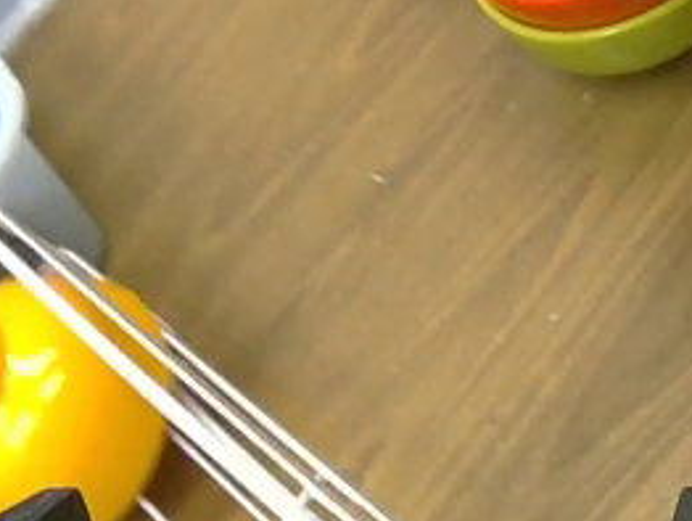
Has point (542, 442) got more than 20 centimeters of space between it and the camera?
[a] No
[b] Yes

[b] Yes

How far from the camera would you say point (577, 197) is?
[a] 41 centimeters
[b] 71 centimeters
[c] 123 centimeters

[a] 41 centimeters

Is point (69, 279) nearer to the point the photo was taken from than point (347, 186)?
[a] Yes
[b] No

[a] Yes

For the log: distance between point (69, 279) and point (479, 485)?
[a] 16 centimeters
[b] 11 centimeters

[a] 16 centimeters

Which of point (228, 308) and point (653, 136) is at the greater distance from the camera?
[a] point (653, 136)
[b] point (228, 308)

[b] point (228, 308)

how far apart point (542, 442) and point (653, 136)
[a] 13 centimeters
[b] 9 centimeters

[a] 13 centimeters

